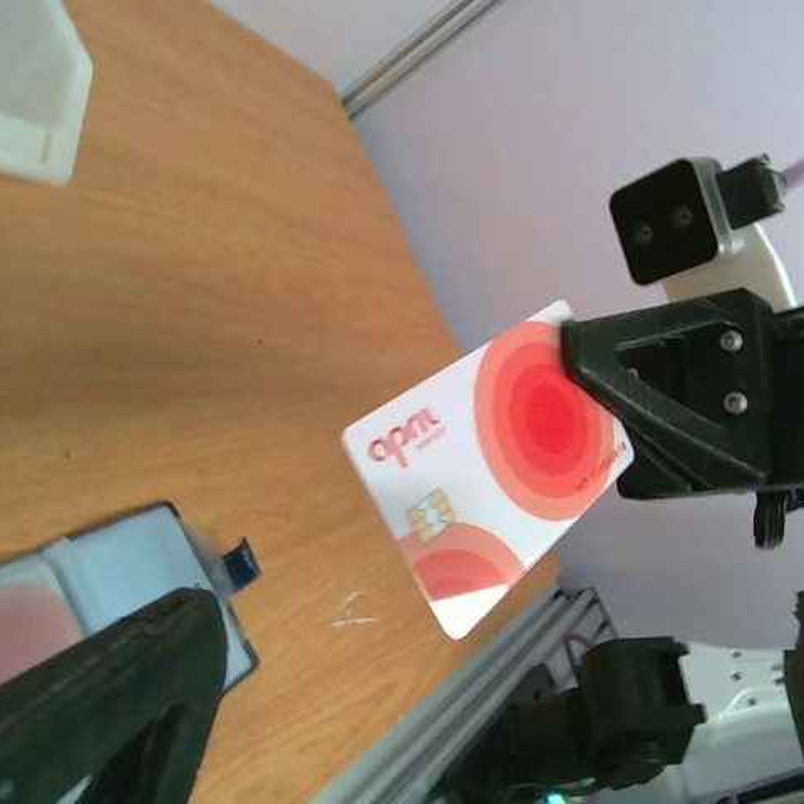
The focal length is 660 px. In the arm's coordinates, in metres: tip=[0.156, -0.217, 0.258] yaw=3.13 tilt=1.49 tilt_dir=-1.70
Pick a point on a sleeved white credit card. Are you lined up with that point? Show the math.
Sleeved white credit card: pixel (481, 464)
Going straight down, the gripper lands: left of the image
Offset right in the image ≈ 0.013 m
Offset up in the image ≈ 0.061 m
Image right, in the arm's axes = (cos(yaw), sin(yaw)) = (cos(3.13), sin(3.13)) = (-1.000, 0.012)
Image up, in the arm's axes = (-sin(yaw), cos(yaw)) = (-0.012, -1.000)
Move = offset right · image right + offset up · image up = 0.013 · (-1.000, 0.012) + 0.061 · (-0.012, -1.000) = (-0.014, -0.061) m
Goal = tip + move = (0.156, -0.217) + (-0.014, -0.061) = (0.142, -0.278) m
Distance to move = √((-0.014)² + (-0.061)²) = 0.063 m
Lined up (within 0.02 m)? 0.063 ≥ 0.02, so no
